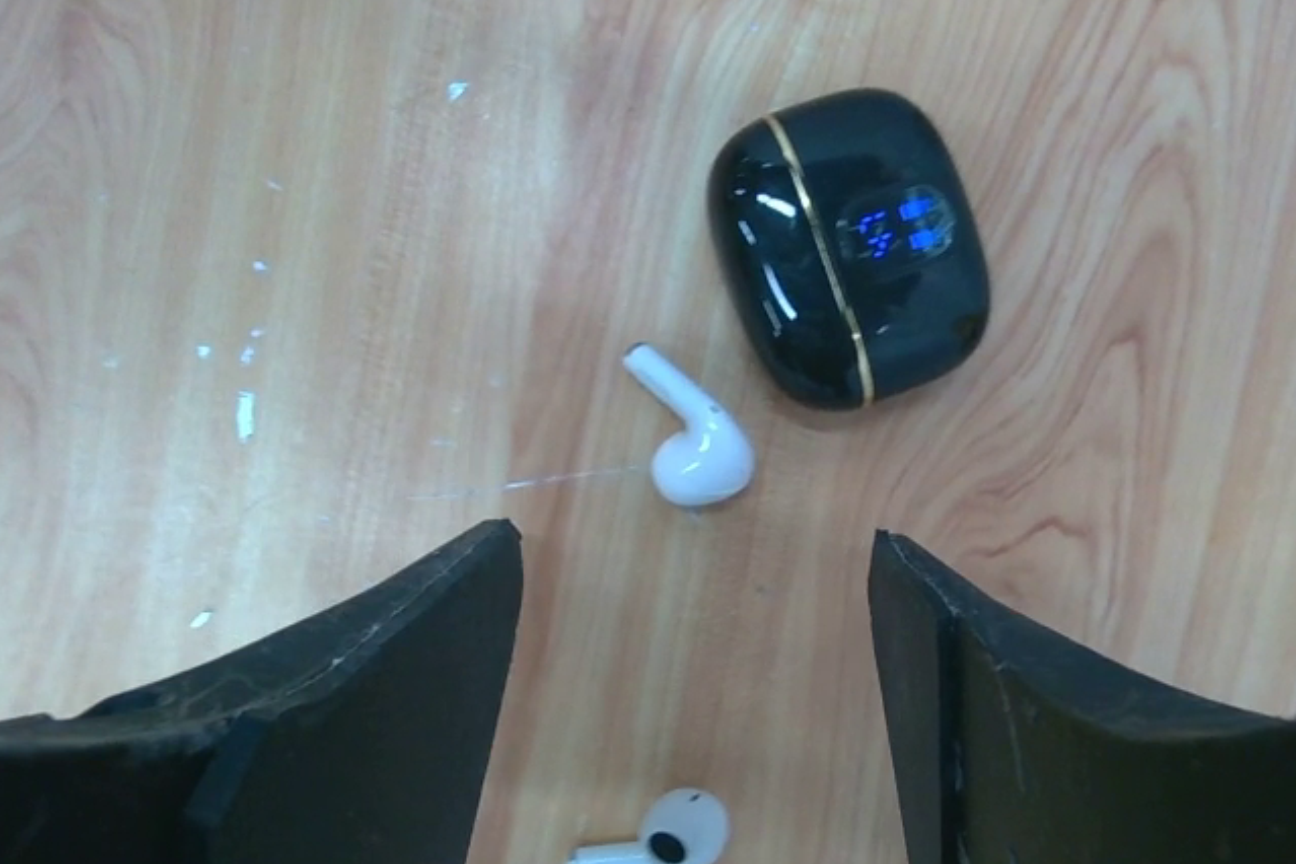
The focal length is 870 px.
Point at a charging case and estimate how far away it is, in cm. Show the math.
Position in the image: (850, 254)
Edge pixels: (801, 104), (897, 392)
Size in pixels = √((897 - 801)² + (392 - 104)²) = 304 px
True size ≈ 5.2 cm
Distance = focal length · true size / size in pixels = 870 · 5.2 / 304 = 14.9 cm
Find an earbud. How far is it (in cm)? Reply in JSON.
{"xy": [700, 463], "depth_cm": 15.7}
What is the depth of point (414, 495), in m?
0.161
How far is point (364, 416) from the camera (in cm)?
15.9
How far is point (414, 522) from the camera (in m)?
0.161
